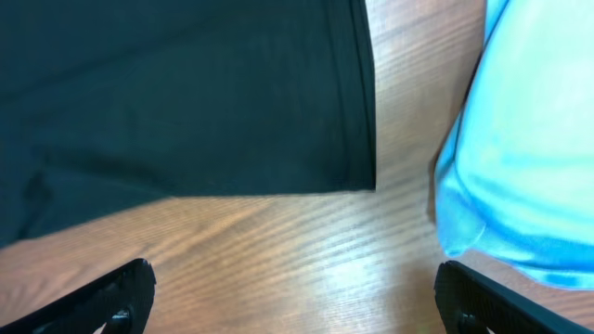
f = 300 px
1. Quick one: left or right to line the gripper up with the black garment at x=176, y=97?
left
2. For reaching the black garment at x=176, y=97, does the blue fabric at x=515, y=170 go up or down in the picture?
up
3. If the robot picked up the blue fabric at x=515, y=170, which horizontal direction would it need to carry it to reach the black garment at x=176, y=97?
left
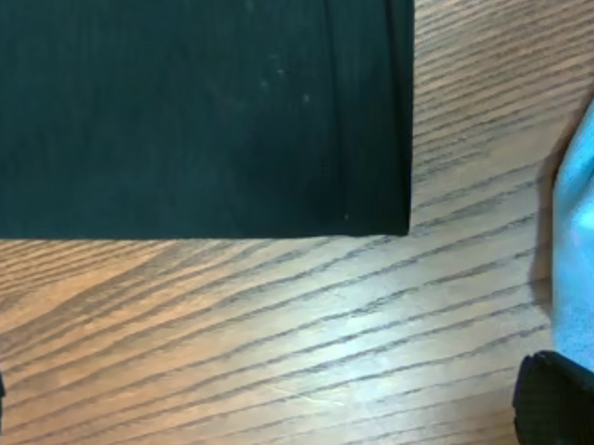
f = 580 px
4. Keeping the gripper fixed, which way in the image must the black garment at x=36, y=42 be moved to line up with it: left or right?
right
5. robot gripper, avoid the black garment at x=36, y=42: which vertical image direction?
down
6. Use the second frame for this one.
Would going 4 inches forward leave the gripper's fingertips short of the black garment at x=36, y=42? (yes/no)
yes
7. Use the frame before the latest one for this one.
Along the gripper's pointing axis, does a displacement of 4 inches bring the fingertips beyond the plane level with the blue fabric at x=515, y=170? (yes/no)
no
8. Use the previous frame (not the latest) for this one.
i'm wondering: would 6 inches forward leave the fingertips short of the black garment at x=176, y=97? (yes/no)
yes
